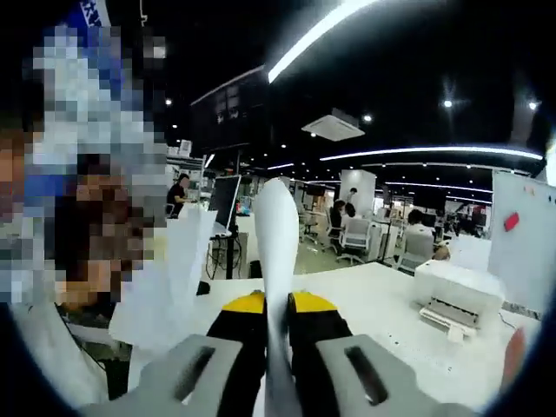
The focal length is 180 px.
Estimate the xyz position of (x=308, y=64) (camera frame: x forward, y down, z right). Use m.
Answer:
(1.871, -1.979, 0.413)

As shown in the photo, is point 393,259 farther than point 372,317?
Yes

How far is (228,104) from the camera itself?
2.354ft

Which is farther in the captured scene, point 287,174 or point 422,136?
point 287,174

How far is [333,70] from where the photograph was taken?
6.228 feet

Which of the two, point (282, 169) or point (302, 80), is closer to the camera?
point (302, 80)

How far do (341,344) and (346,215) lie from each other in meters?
3.361

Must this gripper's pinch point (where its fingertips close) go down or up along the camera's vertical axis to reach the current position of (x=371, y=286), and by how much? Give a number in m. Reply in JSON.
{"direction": "down", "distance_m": 0.277}

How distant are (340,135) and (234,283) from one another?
142.98 inches

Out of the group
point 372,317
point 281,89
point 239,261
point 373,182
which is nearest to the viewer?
point 372,317

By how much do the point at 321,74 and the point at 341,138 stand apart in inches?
67.64

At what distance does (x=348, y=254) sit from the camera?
3.216 m

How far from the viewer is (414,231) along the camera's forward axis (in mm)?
1865

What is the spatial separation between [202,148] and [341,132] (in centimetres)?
309.1

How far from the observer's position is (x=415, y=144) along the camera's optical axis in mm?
3151

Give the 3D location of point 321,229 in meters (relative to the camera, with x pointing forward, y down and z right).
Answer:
(4.736, 0.507, 1.126)

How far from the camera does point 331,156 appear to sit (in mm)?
5154

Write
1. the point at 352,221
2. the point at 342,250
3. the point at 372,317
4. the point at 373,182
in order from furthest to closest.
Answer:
the point at 373,182, the point at 342,250, the point at 352,221, the point at 372,317

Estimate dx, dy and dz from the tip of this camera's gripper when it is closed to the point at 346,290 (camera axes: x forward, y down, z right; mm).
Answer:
(511, 261, 256)

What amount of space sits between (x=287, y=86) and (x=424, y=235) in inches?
117.61

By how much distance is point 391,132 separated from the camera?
312.0cm

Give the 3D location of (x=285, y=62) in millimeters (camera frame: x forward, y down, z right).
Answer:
(1532, -1647, 78)

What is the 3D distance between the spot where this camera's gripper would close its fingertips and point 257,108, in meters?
0.696

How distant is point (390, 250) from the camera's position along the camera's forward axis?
3.529m

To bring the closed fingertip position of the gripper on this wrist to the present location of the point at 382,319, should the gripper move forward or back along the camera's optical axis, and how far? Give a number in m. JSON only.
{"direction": "forward", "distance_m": 0.303}

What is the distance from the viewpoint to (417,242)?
1.827 meters

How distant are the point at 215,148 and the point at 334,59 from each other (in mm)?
2091
